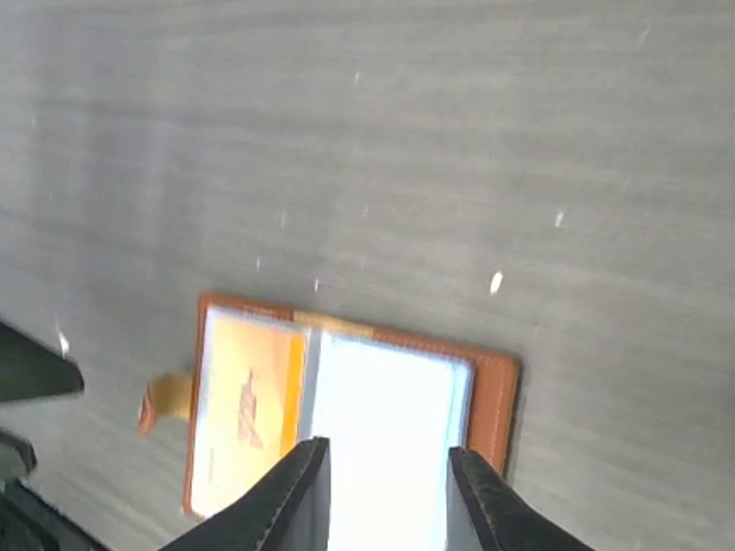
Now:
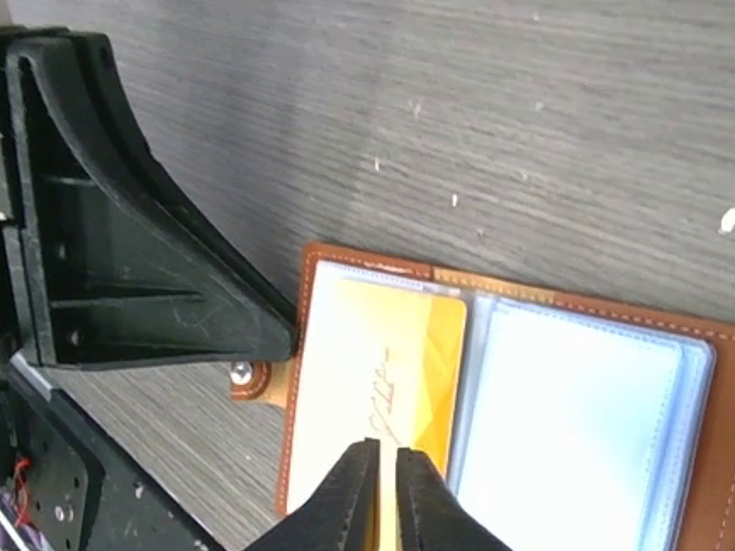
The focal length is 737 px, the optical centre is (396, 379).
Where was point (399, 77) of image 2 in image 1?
[265, 186]
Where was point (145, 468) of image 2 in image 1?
[81, 524]
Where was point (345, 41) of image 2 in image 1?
[223, 160]
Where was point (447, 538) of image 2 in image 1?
on the gripper
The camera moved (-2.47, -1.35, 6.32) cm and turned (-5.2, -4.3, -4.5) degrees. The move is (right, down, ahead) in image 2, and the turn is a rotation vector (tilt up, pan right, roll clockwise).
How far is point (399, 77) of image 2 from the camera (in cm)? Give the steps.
Same point in image 1: (265, 186)
Lens distortion: small
Without the rotation = (265, 186) rotated by (5.2, 4.3, 4.5) degrees = (337, 107)
Disparity in x = 337 − 399 = -62 px
Pixels from centre = 337 − 396 = -59 px
Depth = (focal length × move right − pixels from centre × move ahead) / disparity = (737 × (-2.47) − (-59) × 6.32) / (-62) = (-1820.39 − (-372.88)) / (-62) = -1447.51 / (-62) = 23.3 cm
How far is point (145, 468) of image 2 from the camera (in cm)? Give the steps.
Same point in image 1: (81, 524)
Lens distortion: small
Without the rotation = (81, 524) rotated by (5.2, 4.3, 4.5) degrees = (140, 431)
Disparity in y = 431 − 468 = -37 px
Pixels from centre = 431 − 379 = 52 px
Depth = (focal length × move down − pixels from centre × move ahead) / disparity = (737 × (-1.35) − 52 × 6.32) / (-37) = (-994.95 − 328.64) / (-37) = -1323.59 / (-37) = 35.8 cm
